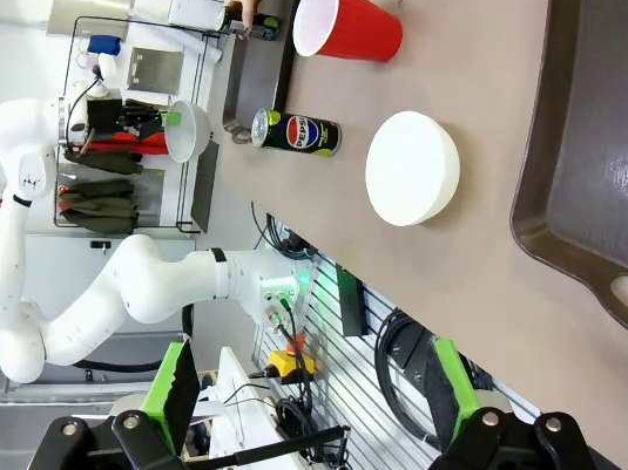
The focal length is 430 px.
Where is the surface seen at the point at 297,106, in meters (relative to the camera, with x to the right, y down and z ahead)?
(-0.027, -0.219, 0.701)

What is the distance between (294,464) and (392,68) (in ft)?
2.752

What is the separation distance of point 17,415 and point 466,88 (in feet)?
12.572

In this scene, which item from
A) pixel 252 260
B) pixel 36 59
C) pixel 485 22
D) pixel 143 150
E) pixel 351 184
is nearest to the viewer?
pixel 485 22

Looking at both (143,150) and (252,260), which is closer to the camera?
(252,260)

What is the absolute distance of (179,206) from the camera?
4030 millimetres

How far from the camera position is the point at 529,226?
1.056ft

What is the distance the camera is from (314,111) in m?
0.655

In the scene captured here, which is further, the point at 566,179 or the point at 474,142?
the point at 474,142

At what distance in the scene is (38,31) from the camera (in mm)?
2777

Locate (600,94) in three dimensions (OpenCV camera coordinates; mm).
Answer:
(224, -109, 267)

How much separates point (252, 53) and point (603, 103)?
2.349 feet

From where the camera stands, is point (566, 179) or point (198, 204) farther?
point (198, 204)

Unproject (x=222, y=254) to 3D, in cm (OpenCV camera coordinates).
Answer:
(-20.2, 4.4, 92.5)

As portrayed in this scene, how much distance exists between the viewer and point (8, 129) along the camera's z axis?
1.825 ft

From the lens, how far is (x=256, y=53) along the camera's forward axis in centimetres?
81.1

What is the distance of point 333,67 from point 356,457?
723mm

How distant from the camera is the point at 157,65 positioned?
339.3 centimetres

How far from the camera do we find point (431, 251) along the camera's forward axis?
44.0cm

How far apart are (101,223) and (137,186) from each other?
1.604 ft

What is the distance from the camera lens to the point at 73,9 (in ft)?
9.375

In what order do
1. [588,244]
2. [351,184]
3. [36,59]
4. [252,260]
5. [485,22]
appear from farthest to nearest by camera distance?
[36,59] → [252,260] → [351,184] → [485,22] → [588,244]

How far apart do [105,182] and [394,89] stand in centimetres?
371.4
